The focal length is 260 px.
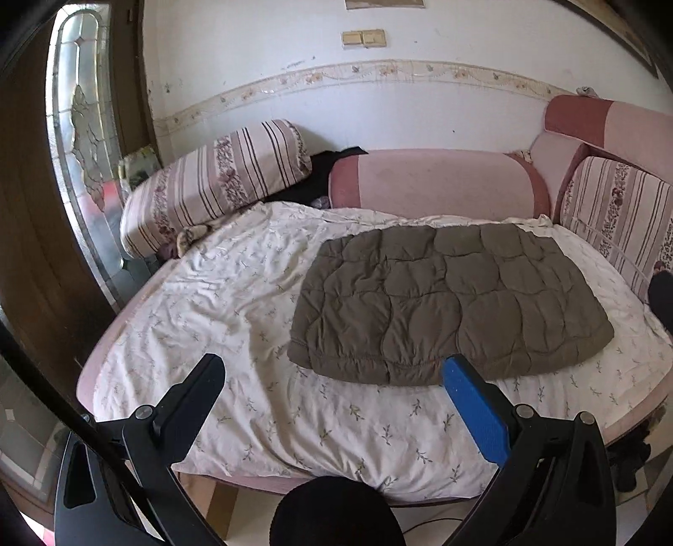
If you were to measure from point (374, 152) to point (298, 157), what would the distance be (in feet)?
1.035

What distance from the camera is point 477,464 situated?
0.683 ft

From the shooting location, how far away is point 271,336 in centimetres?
42.5

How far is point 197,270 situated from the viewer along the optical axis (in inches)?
25.96

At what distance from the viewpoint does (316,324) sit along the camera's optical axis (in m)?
0.338

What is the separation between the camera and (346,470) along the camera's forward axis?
0.779ft

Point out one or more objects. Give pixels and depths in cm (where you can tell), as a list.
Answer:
- pink bolster (433, 181): 74.1 cm
- striped bolster (215, 181): 73.5 cm
- brown quilted garment (446, 303): 32.9 cm
- glass-panelled wooden door (80, 139)

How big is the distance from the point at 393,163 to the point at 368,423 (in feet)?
2.527

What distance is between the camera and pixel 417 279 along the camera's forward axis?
14.74 inches

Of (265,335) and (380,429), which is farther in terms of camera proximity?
(265,335)

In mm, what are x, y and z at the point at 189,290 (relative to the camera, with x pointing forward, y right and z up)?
(578, -366, -24)

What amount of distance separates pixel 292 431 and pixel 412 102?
111.4 centimetres

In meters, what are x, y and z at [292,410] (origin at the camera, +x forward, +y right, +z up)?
(0.304, -0.056, -0.170)

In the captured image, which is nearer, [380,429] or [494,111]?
[380,429]

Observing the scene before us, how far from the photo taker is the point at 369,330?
0.327 metres

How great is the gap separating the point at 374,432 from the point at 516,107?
1.272 metres

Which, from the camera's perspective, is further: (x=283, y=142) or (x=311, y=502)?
(x=283, y=142)

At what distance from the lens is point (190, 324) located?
463 mm
